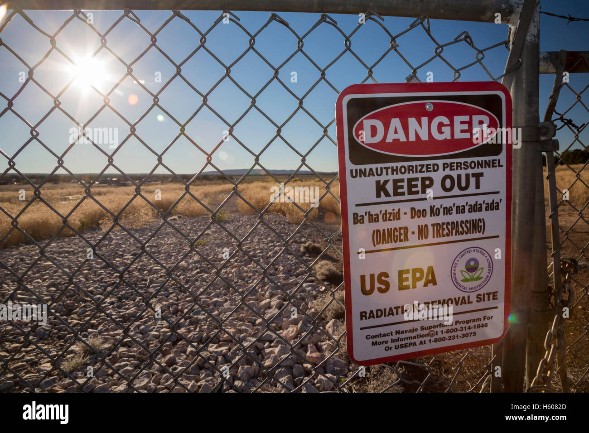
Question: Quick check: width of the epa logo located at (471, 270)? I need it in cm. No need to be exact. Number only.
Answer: 8

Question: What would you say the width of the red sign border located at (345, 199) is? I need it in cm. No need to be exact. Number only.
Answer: 28

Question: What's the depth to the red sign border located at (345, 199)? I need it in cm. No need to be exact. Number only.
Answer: 52

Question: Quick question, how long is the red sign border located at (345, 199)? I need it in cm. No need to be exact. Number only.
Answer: 45

